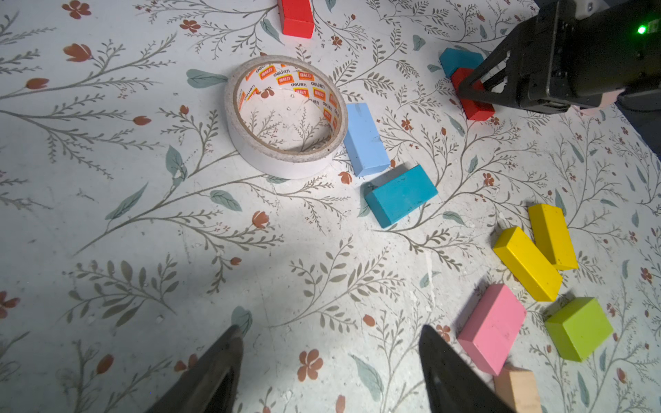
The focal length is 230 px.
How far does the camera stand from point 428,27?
314 millimetres

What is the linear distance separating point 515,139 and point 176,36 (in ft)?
1.238

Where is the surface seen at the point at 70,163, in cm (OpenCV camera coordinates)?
(-15.8, -2.4, 14.0)

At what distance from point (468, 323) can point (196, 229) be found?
0.214 meters

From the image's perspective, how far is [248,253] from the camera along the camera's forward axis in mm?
154

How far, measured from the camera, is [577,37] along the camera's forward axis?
0.173m

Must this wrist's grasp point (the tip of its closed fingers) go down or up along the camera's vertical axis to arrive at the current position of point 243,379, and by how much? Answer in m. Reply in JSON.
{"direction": "down", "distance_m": 0.042}

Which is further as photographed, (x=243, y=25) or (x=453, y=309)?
(x=243, y=25)

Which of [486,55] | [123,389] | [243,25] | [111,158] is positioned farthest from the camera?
[486,55]

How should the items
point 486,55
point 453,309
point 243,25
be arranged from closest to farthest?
point 453,309
point 243,25
point 486,55

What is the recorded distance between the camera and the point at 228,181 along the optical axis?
166 millimetres

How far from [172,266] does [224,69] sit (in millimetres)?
154

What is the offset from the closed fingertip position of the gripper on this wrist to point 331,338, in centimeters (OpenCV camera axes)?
(0.1, 3.1, 5.8)

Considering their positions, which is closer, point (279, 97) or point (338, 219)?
point (338, 219)

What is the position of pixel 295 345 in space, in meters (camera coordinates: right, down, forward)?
(-0.021, 0.082, 0.145)

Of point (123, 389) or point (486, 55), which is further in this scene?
point (486, 55)

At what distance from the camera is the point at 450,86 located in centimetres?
28.5

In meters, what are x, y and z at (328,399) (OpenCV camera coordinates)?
(-0.001, 0.110, 0.141)

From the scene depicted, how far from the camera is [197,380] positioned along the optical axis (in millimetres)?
67

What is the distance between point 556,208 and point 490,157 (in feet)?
0.273

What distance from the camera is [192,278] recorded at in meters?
0.140

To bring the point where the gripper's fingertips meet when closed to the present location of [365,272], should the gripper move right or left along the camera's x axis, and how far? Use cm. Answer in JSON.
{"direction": "right", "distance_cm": 2.6}

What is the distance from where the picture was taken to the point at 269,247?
0.523 feet

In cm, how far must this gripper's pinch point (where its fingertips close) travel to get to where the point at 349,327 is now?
7.1

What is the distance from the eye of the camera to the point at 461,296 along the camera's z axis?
7.66 inches

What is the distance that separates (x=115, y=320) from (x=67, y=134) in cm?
11.3

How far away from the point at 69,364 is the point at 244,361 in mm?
82
